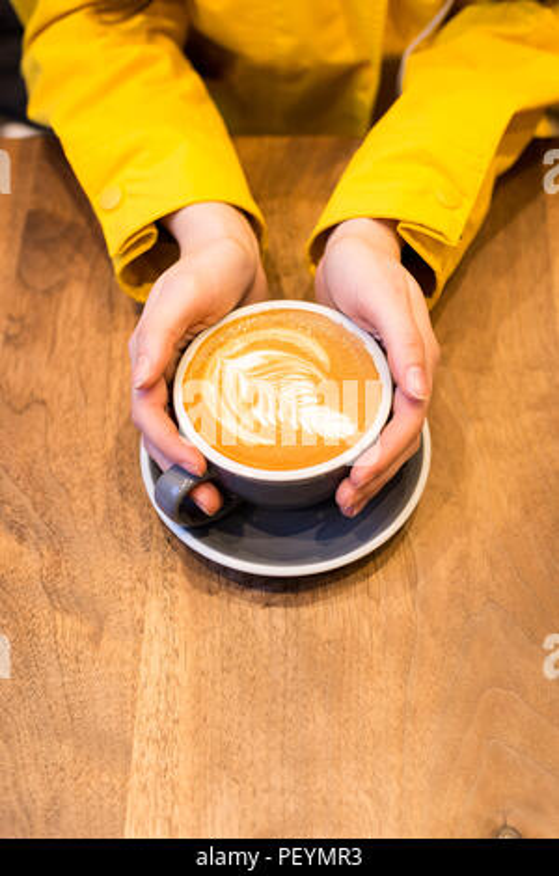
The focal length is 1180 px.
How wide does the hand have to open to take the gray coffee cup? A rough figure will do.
Around 0.10 m

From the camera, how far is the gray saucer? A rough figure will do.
Around 0.62 m

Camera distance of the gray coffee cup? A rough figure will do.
Around 0.58 m

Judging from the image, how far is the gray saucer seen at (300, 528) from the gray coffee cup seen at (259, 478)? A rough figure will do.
Around 0.06 m

